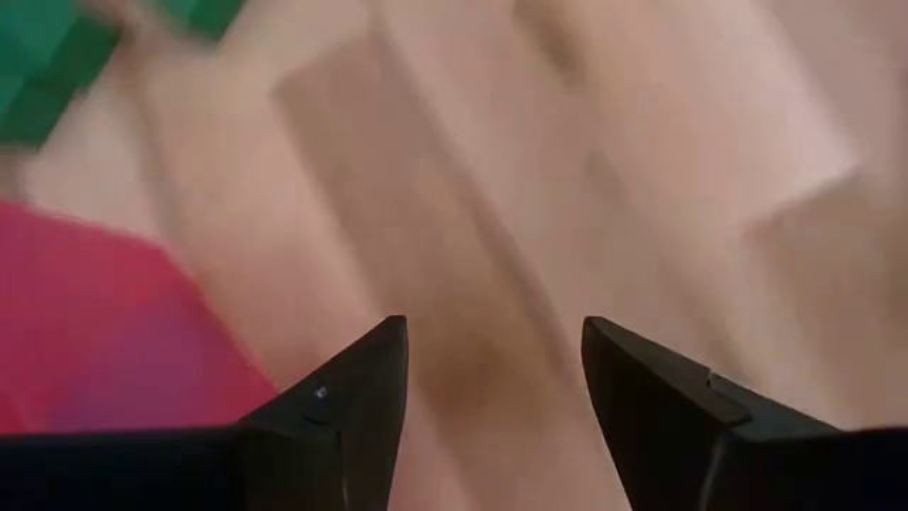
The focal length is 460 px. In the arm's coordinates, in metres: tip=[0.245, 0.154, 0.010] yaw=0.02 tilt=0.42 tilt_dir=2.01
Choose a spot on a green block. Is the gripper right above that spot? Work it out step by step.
Green block: pixel (58, 44)
Where the gripper would land: (515, 323)
Error right in the picture ≈ -0.132 m
Error up in the picture ≈ 0.081 m
Picture right, in the arm's axes = (cos(yaw), sin(yaw)) = (cos(0.02), sin(0.02)) = (1.000, 0.020)
Picture up, in the arm's axes = (-sin(yaw), cos(yaw)) = (-0.020, 1.000)
Move = error right × picture right + error up × picture up = -0.132 × (1.000, 0.020) + 0.081 × (-0.020, 1.000) = (-0.134, 0.078) m
New position = tip + move = (0.245, 0.154) + (-0.134, 0.078) = (0.111, 0.232) m
Length of the move = √((-0.134)² + 0.078²) = 0.155 m
Lined up (within 0.02 m)? 0.155 ≥ 0.02, so no
